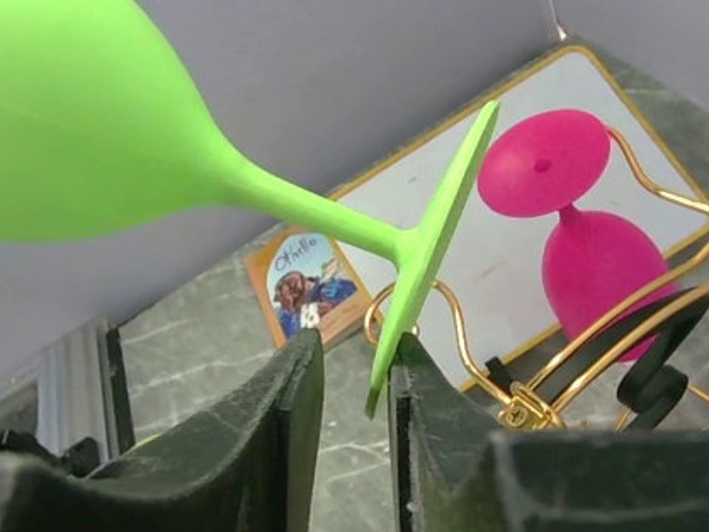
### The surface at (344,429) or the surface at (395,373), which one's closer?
the surface at (395,373)

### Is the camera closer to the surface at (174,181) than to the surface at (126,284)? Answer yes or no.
yes

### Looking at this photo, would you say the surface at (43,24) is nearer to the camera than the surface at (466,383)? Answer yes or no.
yes

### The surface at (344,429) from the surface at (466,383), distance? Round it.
13 centimetres

